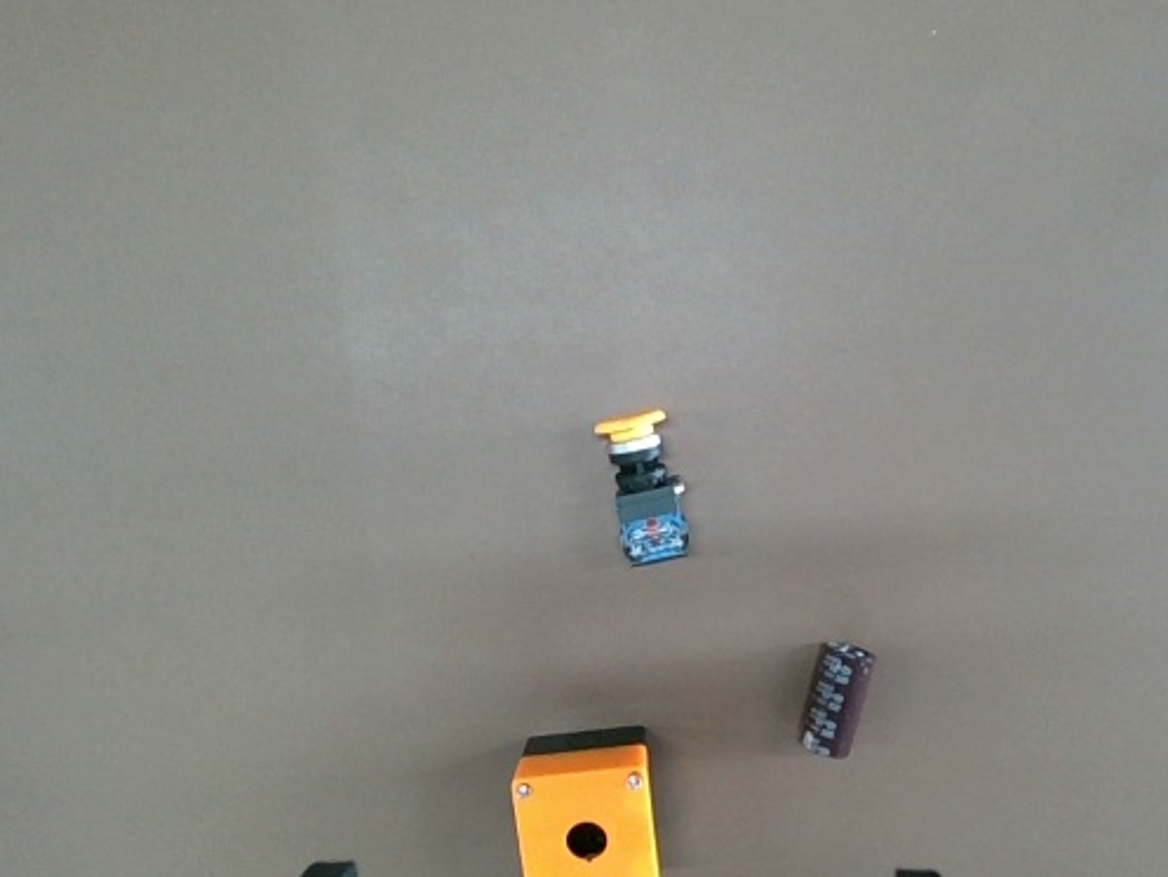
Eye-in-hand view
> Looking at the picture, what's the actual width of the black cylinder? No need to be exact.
3 centimeters
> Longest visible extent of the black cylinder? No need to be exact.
7 centimeters
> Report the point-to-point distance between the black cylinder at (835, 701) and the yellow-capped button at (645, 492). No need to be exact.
16 centimeters
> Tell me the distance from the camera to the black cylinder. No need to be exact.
52 centimeters
